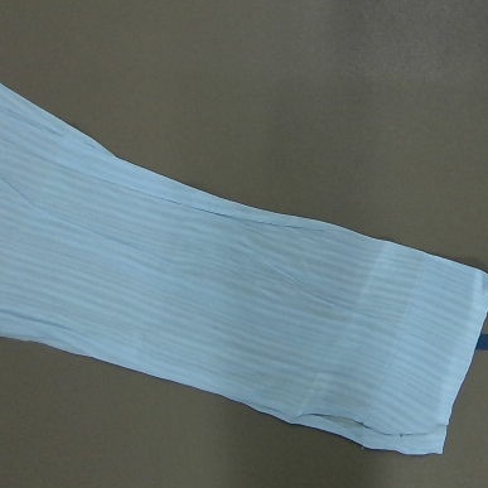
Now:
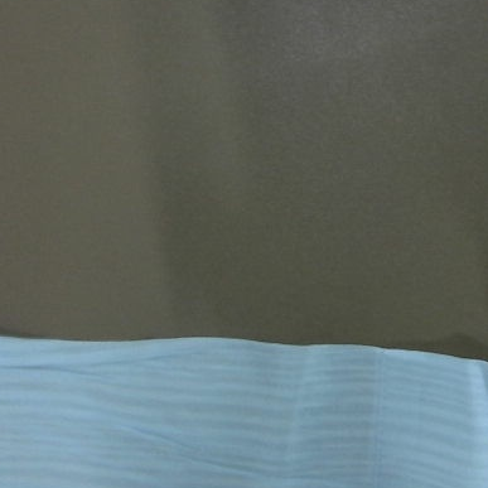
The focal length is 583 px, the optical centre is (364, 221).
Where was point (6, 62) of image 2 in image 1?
[247, 35]
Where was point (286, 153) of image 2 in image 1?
[399, 129]
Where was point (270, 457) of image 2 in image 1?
[348, 299]
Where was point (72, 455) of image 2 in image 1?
[231, 271]
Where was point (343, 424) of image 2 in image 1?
[394, 290]
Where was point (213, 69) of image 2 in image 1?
[368, 70]
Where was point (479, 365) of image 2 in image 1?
[482, 273]
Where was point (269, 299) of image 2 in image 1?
[368, 210]
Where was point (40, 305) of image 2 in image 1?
[233, 181]
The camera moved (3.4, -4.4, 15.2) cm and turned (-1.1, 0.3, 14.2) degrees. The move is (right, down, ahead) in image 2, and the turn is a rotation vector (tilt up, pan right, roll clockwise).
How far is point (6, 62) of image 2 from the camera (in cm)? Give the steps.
Match in image 1: (247, 35)
Lens distortion: small
With the camera's turn undone = (247, 35) rotated by (1.1, -0.3, -14.2) degrees = (199, 58)
Shift in x = 199 − 6 = 193 px
Pixels from centre = 199 − 364 = -165 px
Depth = (focal length × move right − pixels from centre × move ahead) ÷ shift = (583 × 3.4 − (-165) × 15.2) ÷ 193 = (1982.2 − (-2508)) ÷ 193 = 4490.2 ÷ 193 = 23.3 cm
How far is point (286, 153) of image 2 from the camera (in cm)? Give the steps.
Match in image 1: (399, 129)
Lens distortion: small
With the camera's turn undone = (399, 129) rotated by (1.1, -0.3, -14.2) degrees = (371, 112)
Shift in x = 371 − 286 = 85 px
Pixels from centre = 371 − 364 = 7 px
Depth = (focal length × move right − pixels from centre × move ahead) ÷ shift = (583 × 3.4 − 7 × 15.2) ÷ 85 = (1982.2 − 106.4) ÷ 85 = 1875.8 ÷ 85 = 22.1 cm
